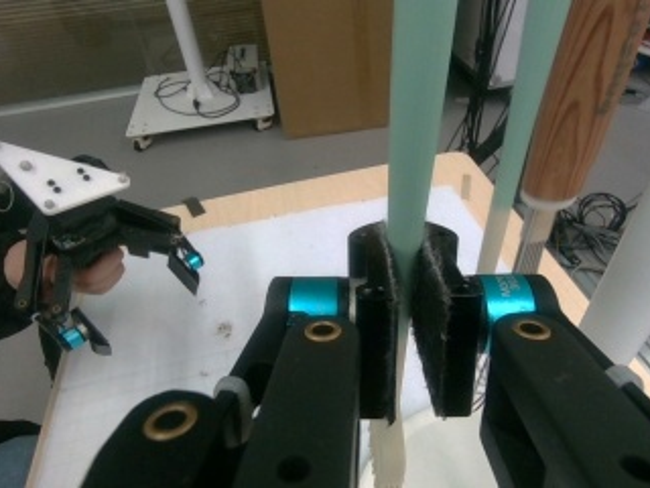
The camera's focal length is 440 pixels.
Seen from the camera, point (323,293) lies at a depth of 85 mm.
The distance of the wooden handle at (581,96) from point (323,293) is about 95 mm.
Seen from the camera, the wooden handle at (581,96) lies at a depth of 120 mm.
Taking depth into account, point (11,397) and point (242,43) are 1877 mm apart.
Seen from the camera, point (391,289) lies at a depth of 82 mm.
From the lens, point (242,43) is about 2343 mm away.
